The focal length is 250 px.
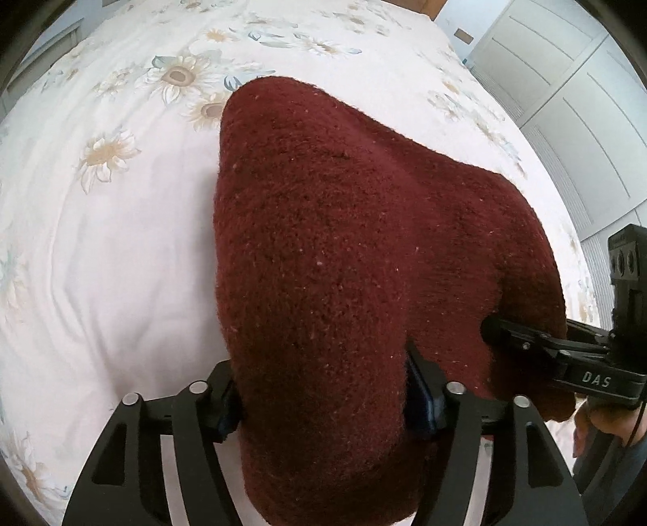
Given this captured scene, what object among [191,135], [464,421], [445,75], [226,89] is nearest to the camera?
[464,421]

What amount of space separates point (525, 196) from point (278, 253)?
0.49 metres

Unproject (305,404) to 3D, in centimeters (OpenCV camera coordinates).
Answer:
(-0.6, 3.9, 6.6)

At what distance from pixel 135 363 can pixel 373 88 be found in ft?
1.38

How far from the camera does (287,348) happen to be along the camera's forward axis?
6.8cm

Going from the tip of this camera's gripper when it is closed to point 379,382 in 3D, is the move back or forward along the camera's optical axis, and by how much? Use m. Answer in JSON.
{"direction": "back", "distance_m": 0.059}

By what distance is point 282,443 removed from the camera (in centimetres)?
6.6

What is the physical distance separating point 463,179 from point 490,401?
149 mm

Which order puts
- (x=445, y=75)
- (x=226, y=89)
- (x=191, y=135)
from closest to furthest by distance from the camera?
(x=191, y=135) → (x=226, y=89) → (x=445, y=75)

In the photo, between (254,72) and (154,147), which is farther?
(254,72)

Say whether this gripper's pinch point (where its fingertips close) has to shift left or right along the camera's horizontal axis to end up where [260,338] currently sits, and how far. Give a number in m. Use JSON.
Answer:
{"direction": "left", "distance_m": 0.020}

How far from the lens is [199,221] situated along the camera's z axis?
0.503ft

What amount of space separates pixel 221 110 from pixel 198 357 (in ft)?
0.73

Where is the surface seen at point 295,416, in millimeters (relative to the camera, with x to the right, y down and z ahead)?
(-10, 44, 66)

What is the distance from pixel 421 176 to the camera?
0.475ft

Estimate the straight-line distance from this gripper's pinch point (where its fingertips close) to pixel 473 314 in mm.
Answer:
98

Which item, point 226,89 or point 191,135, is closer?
point 191,135

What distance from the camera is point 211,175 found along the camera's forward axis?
0.547ft

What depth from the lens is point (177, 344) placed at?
0.413ft

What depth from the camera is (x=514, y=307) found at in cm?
13.9

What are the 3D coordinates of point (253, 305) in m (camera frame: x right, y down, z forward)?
(-0.022, 0.010, 0.073)

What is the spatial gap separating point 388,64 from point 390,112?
0.776 feet

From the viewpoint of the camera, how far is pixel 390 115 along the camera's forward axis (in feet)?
0.90

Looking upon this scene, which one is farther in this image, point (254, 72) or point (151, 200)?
point (254, 72)

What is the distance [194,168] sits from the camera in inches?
6.46

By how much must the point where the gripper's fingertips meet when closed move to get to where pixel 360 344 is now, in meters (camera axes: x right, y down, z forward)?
(0.010, -0.013, -0.060)
